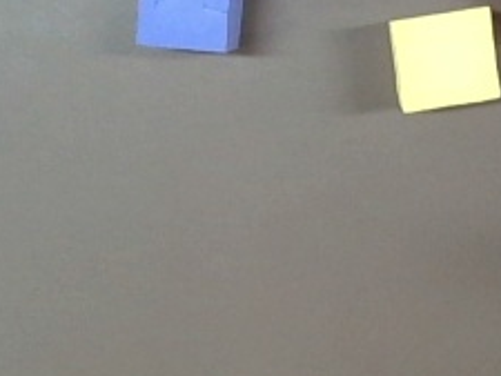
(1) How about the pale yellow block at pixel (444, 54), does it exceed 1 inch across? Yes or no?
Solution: yes
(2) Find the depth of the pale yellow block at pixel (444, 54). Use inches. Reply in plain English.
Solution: The camera is 21.8 inches from the pale yellow block at pixel (444, 54).
